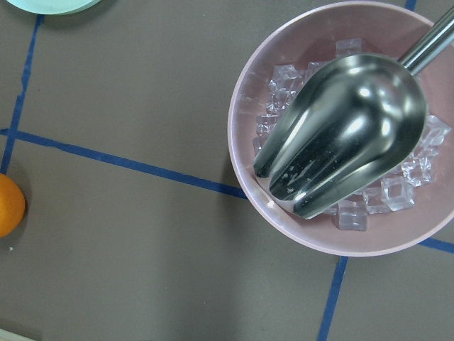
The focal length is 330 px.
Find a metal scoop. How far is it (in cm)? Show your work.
Location: (352, 124)
Edges: (335, 60), (397, 165)
Size in the image = √((397 − 335)² + (165 − 60)²) = 122 px
Real size ≈ 9.6 cm
Distance from the camera = focal length × real size / size in the image = 330 × 9.6 / 122 = 26.0 cm
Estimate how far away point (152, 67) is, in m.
0.371
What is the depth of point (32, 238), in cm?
38.6
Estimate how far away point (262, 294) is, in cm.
35.9
